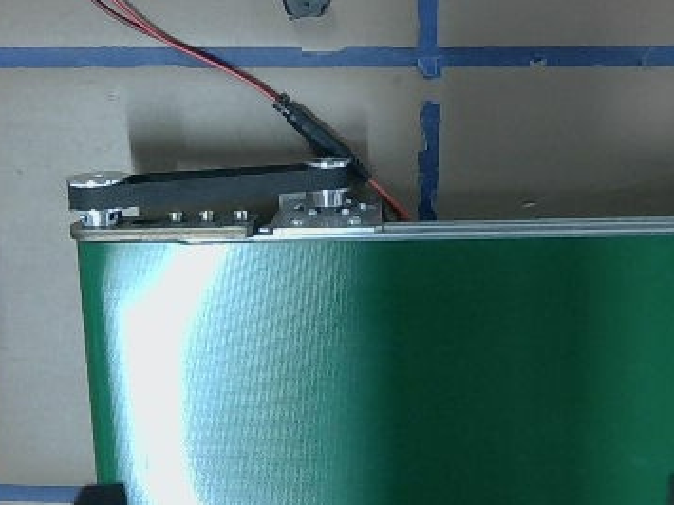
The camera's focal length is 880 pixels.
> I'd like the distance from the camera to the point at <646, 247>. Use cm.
approximately 37 centimetres
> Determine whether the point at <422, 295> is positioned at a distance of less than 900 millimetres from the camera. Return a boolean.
true
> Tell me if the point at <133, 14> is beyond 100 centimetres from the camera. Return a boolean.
false
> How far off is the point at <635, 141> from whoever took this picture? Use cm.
approximately 43 centimetres
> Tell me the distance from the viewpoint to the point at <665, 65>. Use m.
approximately 0.42 metres
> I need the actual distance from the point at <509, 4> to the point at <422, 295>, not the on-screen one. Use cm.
approximately 15 centimetres
